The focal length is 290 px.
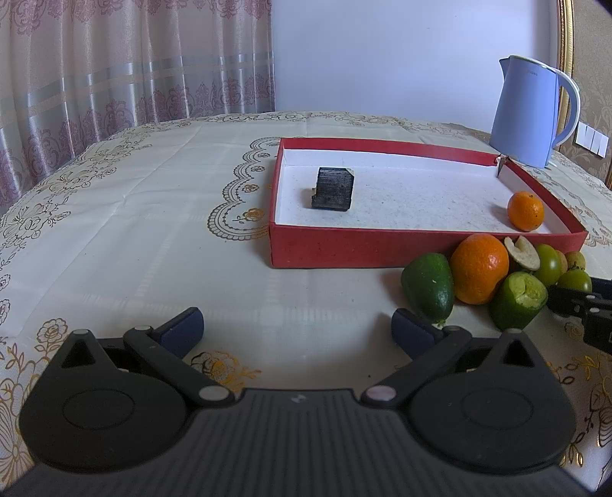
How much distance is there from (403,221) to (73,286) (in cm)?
27.5

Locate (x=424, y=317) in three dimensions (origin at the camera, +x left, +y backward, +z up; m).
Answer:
(-0.070, -0.145, -0.042)

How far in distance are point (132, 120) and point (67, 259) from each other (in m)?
0.69

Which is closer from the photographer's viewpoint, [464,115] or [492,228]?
[492,228]

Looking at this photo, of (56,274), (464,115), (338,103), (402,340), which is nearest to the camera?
(402,340)

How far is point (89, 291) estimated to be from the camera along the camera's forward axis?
16.2 centimetres

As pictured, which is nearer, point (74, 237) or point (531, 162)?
point (74, 237)

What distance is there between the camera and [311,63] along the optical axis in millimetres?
1073

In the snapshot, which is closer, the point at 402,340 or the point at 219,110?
the point at 402,340

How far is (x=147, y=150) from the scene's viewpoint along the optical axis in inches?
16.10

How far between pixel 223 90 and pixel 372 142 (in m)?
0.94

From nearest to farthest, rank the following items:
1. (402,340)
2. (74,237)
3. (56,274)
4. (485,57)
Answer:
(402,340) → (56,274) → (74,237) → (485,57)

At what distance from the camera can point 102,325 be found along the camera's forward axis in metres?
0.14

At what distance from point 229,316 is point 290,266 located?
0.172 feet

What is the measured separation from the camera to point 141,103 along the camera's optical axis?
2.340 ft

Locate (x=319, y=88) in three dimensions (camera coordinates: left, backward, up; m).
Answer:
(-0.091, -1.124, 0.680)

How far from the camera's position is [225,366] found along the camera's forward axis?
0.417 ft

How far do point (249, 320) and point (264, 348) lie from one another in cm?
2.1

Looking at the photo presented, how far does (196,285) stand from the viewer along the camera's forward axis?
174 millimetres

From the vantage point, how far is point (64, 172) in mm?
373

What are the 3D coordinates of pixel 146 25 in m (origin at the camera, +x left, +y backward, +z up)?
(0.481, -0.605, 0.686)

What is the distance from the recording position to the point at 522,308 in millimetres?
123

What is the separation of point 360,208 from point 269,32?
122.7 cm
